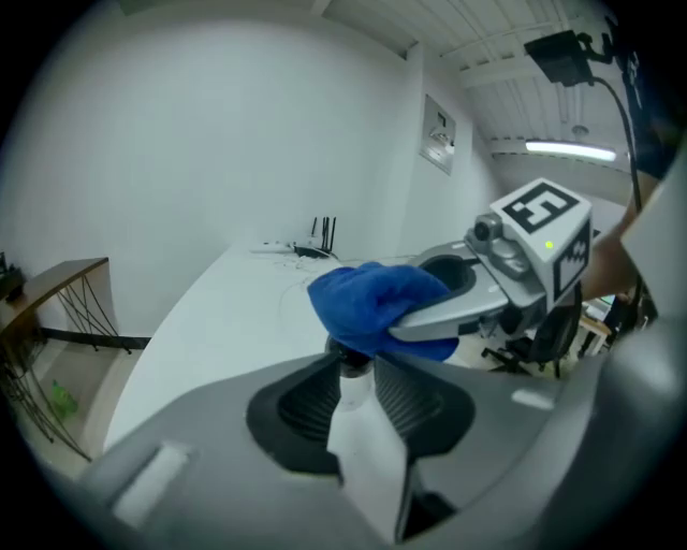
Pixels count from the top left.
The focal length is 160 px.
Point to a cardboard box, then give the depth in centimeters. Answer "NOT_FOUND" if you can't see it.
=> NOT_FOUND
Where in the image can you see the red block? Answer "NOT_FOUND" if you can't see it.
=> NOT_FOUND
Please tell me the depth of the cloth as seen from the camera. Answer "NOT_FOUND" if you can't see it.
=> ~9.5 centimetres
